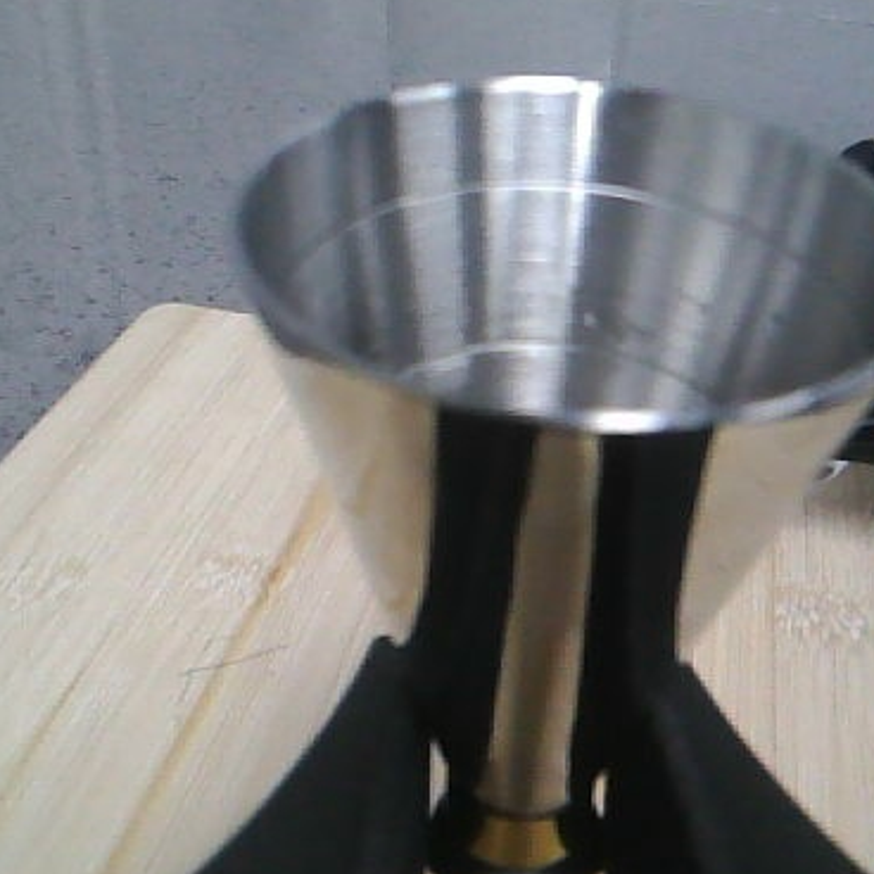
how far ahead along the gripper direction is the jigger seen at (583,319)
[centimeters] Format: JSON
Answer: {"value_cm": 1.0}
